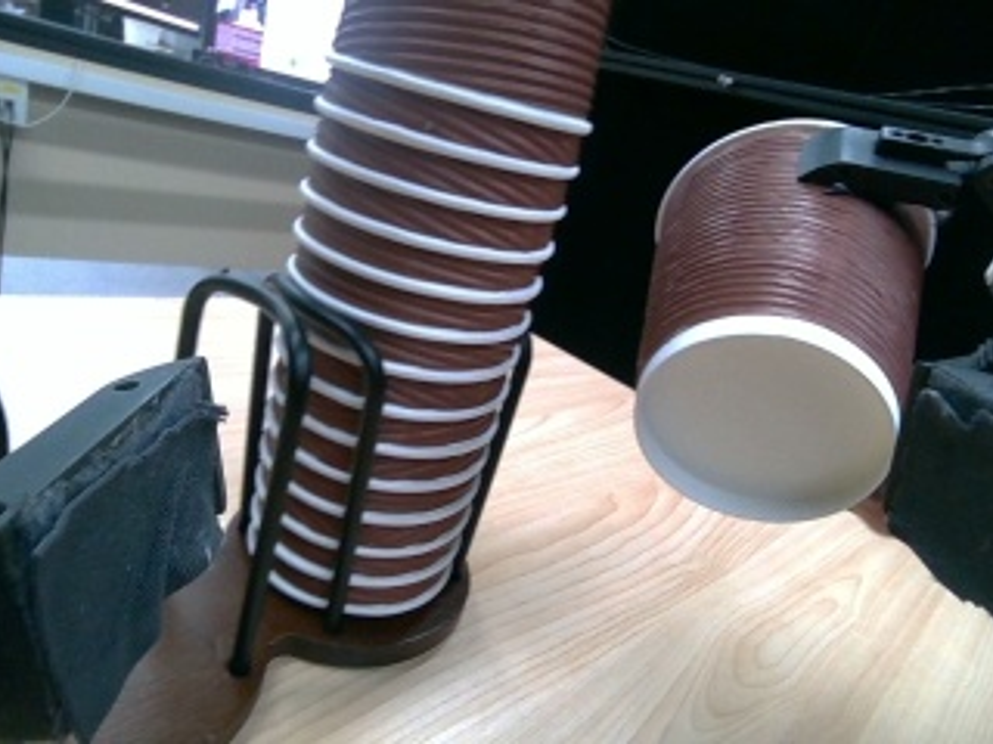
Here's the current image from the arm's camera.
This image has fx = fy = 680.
Prompt: How wide is the held cup, so I know how far to open the claw?
Response: I'd put it at 6.6 cm.

Prompt: Range to the held cup?
Response: Depth: 15.2 cm.

